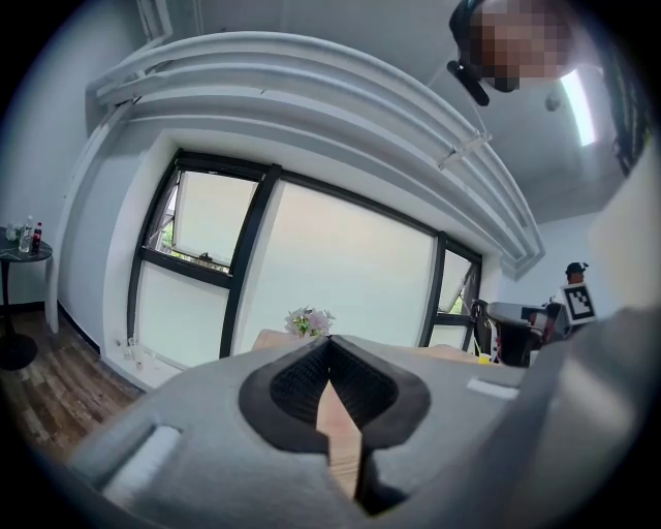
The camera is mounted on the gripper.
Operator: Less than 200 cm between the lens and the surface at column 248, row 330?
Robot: Yes
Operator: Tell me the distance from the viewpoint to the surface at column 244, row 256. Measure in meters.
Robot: 0.922 m
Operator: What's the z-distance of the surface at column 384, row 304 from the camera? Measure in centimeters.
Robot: 126.6 cm
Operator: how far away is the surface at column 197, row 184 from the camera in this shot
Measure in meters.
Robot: 0.947 m
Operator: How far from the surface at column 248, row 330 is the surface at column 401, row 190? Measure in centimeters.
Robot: 147.3 cm
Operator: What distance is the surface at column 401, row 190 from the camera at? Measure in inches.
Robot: 38.9 in
